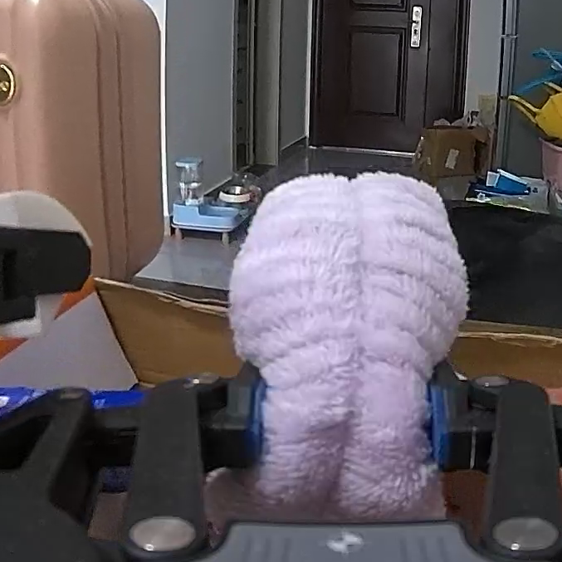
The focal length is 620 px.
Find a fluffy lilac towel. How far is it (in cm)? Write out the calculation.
Location: (347, 284)
Endpoints: (235, 342), (435, 364)
Apparent size = √((435 − 235)² + (364 − 342)²) = 201 px
Actual size ≈ 3.9 cm
Depth = focal length × actual size ÷ apparent size = 620 × 3.9 ÷ 201 = 12.0 cm
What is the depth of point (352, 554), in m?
0.054
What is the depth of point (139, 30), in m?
0.402
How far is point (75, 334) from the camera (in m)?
0.293
